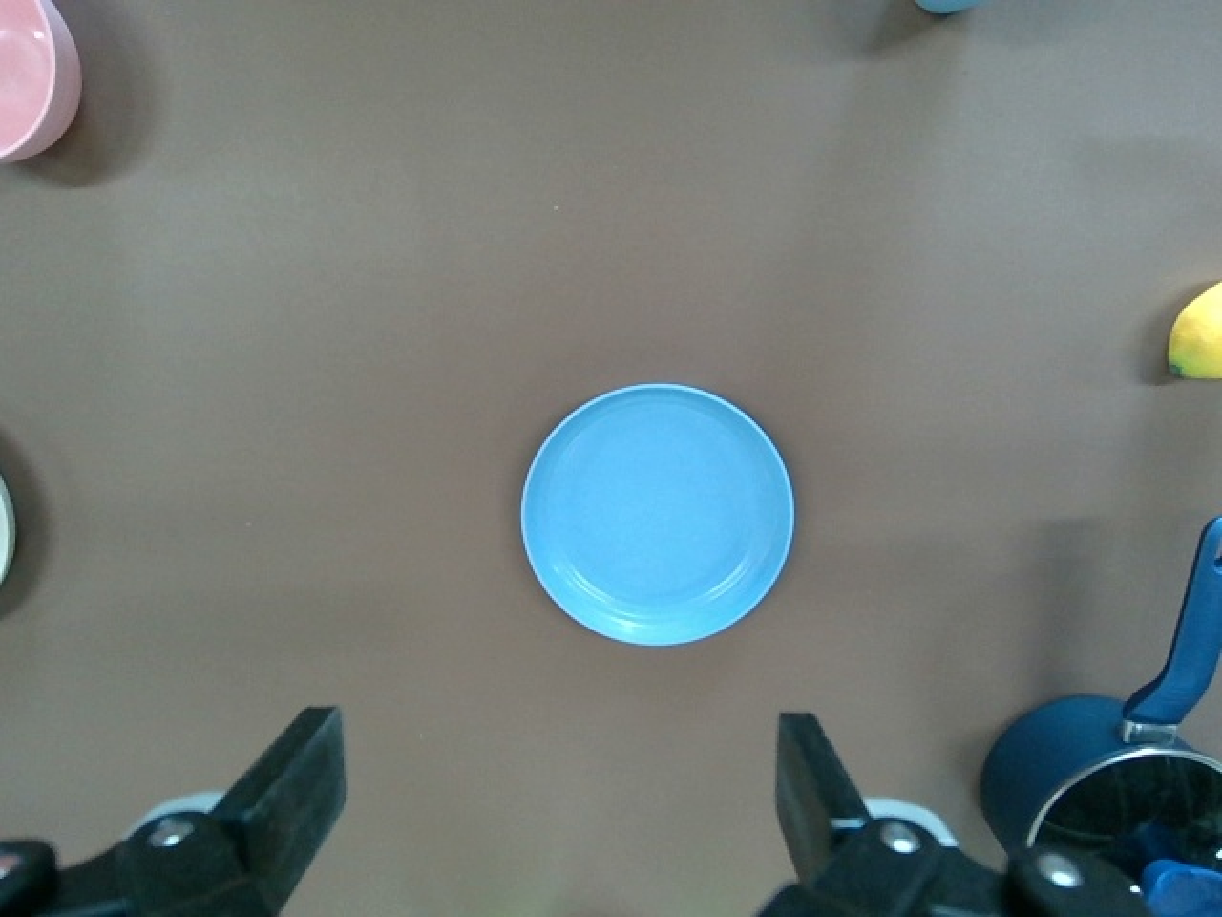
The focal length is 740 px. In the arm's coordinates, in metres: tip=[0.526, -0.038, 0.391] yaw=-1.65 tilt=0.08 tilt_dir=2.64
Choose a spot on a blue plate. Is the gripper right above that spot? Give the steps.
Blue plate: at (659, 495)
Where the gripper would land: (613, 442)
Offset right in the picture ≈ 0.034 m
Offset up in the picture ≈ -0.041 m
Picture right, in the arm's axes = (cos(yaw), sin(yaw)) = (cos(-1.65), sin(-1.65)) = (-0.079, -0.997)
Picture up, in the arm's axes = (-sin(yaw), cos(yaw)) = (0.997, -0.079)
Move = offset right * picture right + offset up * picture up = 0.034 * (-0.079, -0.997) + (-0.041) * (0.997, -0.079) = (-0.044, -0.031) m
Target = tip + move = (0.526, -0.038) + (-0.044, -0.031) = (0.482, -0.069) m
Length of the move = sqrt((-0.044)^2 + (-0.031)^2) = 0.054 m
Lined up (within 0.02 m)? 0.054 >= 0.02, so no
